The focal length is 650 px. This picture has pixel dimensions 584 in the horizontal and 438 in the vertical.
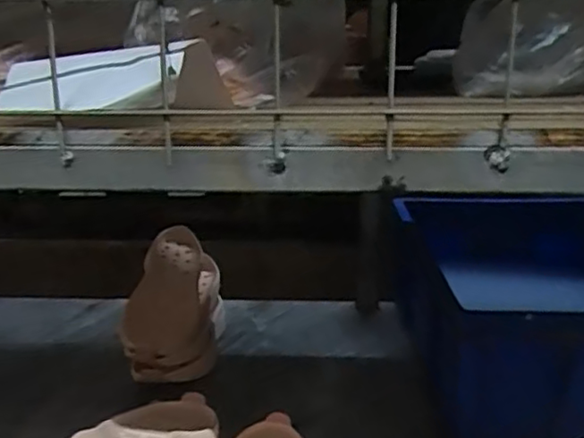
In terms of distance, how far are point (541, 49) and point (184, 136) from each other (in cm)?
31.8

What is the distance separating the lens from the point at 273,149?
0.402m

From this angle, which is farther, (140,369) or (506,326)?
(140,369)

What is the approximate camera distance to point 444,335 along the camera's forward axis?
0.715 meters

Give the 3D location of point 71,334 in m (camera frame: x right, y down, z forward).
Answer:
(-0.344, 0.181, 1.009)

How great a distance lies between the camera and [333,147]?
40.1 cm

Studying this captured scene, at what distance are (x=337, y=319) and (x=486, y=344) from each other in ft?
1.333

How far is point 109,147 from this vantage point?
408 millimetres

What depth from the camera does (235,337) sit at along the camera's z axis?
1007 millimetres

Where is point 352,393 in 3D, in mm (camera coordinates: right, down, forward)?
(78, 224, 839)

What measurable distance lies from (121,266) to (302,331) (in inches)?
39.66

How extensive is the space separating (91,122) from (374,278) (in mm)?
779

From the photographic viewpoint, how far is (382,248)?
3.658ft

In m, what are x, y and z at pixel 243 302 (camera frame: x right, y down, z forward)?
(-0.084, 0.145, 1.127)

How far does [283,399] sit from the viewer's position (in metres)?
0.843

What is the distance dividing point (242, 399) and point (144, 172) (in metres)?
0.516

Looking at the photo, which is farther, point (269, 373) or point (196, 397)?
point (269, 373)

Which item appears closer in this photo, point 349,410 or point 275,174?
point 275,174

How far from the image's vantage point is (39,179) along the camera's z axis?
1.340ft

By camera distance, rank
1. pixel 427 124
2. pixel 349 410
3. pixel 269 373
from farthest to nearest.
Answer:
pixel 269 373 → pixel 349 410 → pixel 427 124

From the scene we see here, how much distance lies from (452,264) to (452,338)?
0.366 meters

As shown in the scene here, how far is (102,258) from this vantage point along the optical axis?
189.1cm

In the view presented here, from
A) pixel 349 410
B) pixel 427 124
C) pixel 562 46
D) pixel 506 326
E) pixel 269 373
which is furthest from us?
pixel 269 373
